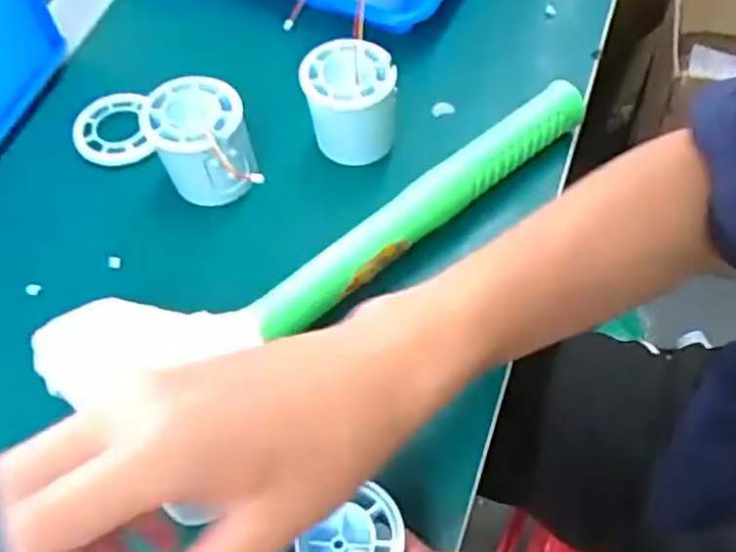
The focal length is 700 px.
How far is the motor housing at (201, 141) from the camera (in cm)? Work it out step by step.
Edges: (182, 76), (218, 207)
Actual span ≈ 8.1 cm
Apparent span = sqrt((218 - 182)^2 + (207 - 76)^2) = 136 px
Depth = focal length * actual span / apparent span = 700 * 8.1 / 136 = 41.7 cm
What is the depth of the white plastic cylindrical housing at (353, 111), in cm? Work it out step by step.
Edges: (350, 38), (350, 167)
Actual span ≈ 8.0 cm
Apparent span = 167 - 38 = 129 px
Depth = focal length * actual span / apparent span = 700 * 8.0 / 129 = 43.4 cm
